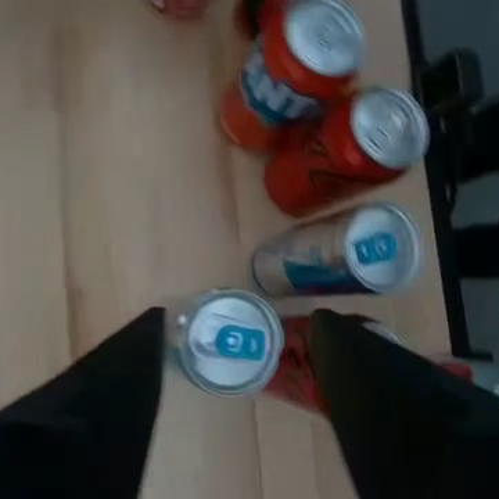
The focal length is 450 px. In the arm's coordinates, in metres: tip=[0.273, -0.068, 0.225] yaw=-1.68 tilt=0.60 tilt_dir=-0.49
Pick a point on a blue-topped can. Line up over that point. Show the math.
Blue-topped can: pixel (228, 340)
Going straight down, the gripper lands at: (136, 342)
Error right in the image ≈ 0.030 m
Error up in the image ≈ -0.001 m
Image right, in the arm's axes = (cos(yaw), sin(yaw)) = (cos(-1.68), sin(-1.68)) = (-0.109, -0.994)
Image up, in the arm's axes = (-sin(yaw), cos(yaw)) = (0.994, -0.109)
Move = error right * image right + error up * image up = 0.030 * (-0.109, -0.994) + (-0.001) * (0.994, -0.109) = (-0.004, -0.030) m
New position = tip + move = (0.273, -0.068) + (-0.004, -0.030) = (0.269, -0.098) m
Length of the move = sqrt((-0.004)^2 + (-0.030)^2) = 0.030 m
Lined up before the move (within 0.02 m)? 0.030 >= 0.02, so no
